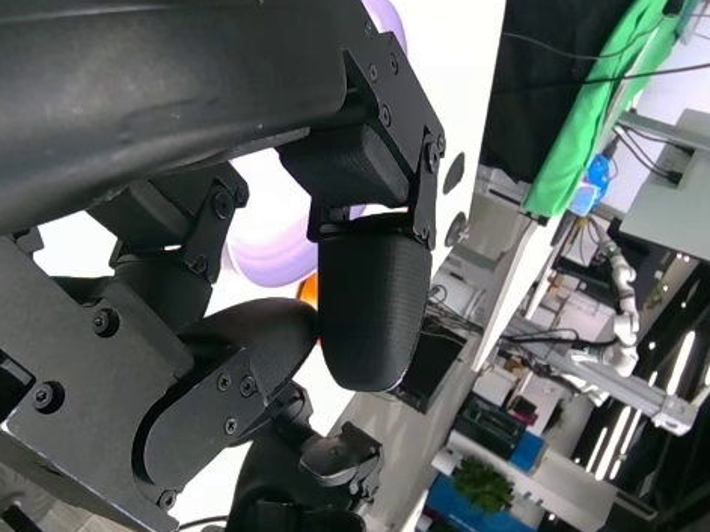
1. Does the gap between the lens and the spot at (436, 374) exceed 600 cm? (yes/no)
No.
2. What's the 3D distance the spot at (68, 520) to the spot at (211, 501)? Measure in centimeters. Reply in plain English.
My estimate is 153.1 cm.
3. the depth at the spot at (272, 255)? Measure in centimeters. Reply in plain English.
42.5 cm, roughly.
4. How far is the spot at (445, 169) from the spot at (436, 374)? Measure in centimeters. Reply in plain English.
roughly 248.4 cm
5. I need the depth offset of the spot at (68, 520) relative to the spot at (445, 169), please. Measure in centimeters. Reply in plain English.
107.1 cm farther.
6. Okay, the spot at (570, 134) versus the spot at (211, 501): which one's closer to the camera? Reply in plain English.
Going with the spot at (211, 501).
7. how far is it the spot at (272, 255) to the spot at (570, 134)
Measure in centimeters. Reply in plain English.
That's roughly 76.7 cm.
